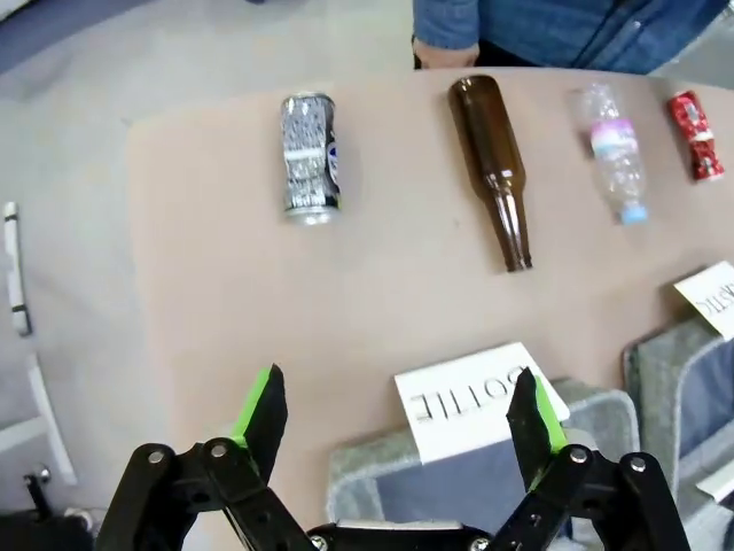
The distance from the camera to pixel (627, 148) comes out to 369 millimeters.
From the lens, pixel (100, 114) is about 1034 millimeters away.
Relative to the camera, pixel (489, 338) sits at a depth of 365 millimeters.
Looking at pixel (497, 389) and pixel (110, 240), the camera sits closer to pixel (497, 389).
Comparing pixel (493, 392) and pixel (112, 111), the more distant object is pixel (112, 111).
